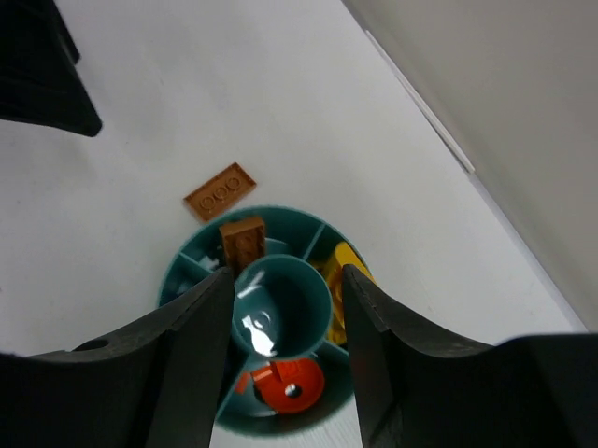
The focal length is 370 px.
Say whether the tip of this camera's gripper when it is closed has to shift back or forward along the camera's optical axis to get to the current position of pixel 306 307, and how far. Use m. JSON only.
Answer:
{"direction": "forward", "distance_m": 0.107}

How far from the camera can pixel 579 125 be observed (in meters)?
0.358

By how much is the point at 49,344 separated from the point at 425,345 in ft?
1.027

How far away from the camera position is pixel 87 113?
0.227 meters

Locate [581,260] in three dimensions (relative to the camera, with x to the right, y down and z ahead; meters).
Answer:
(0.321, 0.039, 0.418)

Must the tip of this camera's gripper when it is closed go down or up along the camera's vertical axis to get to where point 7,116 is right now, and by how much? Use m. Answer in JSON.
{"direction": "up", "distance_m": 0.079}

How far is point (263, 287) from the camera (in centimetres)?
26.1

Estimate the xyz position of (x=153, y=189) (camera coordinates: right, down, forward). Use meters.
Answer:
(-0.138, -0.035, 0.345)

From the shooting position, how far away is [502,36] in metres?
0.380

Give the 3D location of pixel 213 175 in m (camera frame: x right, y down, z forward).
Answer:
(-0.086, -0.050, 0.364)

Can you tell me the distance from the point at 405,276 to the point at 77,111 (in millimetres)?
314

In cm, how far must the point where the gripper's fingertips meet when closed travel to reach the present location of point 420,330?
7.5

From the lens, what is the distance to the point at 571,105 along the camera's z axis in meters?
0.355

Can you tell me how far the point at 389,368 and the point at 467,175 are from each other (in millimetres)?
439

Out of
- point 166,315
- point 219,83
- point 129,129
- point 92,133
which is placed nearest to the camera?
point 166,315

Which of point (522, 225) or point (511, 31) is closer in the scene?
point (511, 31)

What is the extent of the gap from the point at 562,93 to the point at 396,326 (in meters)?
0.390

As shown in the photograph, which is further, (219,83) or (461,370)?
(219,83)

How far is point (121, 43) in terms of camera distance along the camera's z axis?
0.389 meters

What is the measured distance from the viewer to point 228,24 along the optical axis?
0.434 m

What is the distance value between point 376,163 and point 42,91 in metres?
0.315

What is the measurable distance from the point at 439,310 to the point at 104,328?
0.311m

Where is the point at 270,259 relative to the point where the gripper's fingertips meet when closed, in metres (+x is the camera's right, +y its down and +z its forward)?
(-0.013, 0.001, 0.078)

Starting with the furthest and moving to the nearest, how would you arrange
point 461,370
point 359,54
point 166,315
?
point 359,54, point 166,315, point 461,370

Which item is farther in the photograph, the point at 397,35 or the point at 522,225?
the point at 397,35

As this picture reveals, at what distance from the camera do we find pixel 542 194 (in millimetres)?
423

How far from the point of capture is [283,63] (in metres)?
0.434
